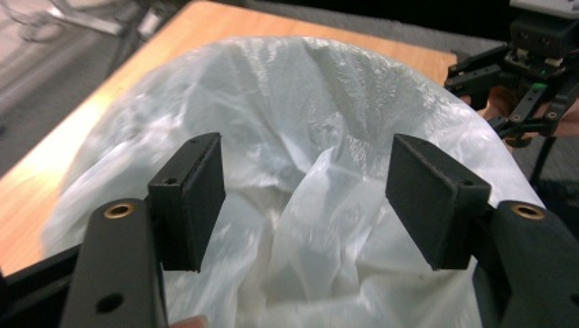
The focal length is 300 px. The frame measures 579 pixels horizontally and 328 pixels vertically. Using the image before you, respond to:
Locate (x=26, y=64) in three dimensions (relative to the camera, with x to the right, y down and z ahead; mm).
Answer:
(-1325, -500, 1484)

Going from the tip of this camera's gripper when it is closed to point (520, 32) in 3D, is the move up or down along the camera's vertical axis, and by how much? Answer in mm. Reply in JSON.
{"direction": "up", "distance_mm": 99}

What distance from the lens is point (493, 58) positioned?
269 mm

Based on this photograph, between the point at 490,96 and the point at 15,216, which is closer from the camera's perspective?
the point at 490,96

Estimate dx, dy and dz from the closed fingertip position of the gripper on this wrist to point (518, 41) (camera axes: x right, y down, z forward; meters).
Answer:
(0.181, -0.094, 0.131)

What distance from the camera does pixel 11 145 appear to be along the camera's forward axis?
1.21 metres

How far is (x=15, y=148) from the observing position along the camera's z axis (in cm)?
119.9

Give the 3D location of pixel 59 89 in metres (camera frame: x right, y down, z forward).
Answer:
(-1.085, -0.351, 1.385)

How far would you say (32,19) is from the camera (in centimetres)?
168.8

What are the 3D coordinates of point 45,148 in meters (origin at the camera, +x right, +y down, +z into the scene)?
(-0.338, -0.022, 0.408)

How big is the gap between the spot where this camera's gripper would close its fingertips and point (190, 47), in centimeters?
49.1

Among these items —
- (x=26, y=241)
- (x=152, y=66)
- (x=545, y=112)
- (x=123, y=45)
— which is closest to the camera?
(x=545, y=112)

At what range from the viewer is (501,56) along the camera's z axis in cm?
26.5

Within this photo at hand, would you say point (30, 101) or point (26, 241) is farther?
point (30, 101)

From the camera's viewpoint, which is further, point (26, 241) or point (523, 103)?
point (26, 241)

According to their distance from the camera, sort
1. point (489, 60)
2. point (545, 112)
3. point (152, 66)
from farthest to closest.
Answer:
point (152, 66), point (489, 60), point (545, 112)

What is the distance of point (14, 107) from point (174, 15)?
2.963ft

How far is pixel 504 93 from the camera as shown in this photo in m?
0.27

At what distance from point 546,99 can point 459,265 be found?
226 mm

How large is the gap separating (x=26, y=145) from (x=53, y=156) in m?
1.11

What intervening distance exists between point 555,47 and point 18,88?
6.256ft

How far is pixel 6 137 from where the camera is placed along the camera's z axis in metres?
1.23

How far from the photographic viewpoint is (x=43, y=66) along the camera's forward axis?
147.4 centimetres

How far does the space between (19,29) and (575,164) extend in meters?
2.69

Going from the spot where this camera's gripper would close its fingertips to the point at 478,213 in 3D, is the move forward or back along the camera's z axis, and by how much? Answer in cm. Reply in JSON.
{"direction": "back", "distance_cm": 3.2}

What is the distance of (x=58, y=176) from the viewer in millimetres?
382

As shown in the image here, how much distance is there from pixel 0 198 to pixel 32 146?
108.9 cm
